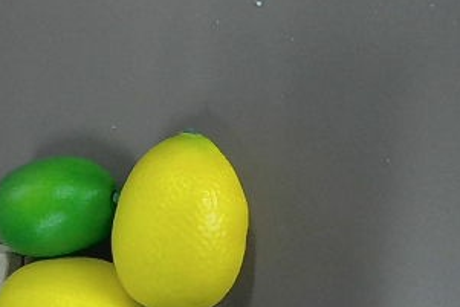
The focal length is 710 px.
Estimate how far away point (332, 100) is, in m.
0.369
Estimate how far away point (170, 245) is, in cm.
32.9
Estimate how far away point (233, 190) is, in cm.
34.4
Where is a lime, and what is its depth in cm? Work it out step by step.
Position in the image: (54, 200)
Edge pixels: (53, 158), (53, 255)
Span in the image = 255 - 158 = 97 px
Real span: about 5.1 cm
Distance = focal length * real span / span in the image = 710 * 5.1 / 97 = 37.3 cm
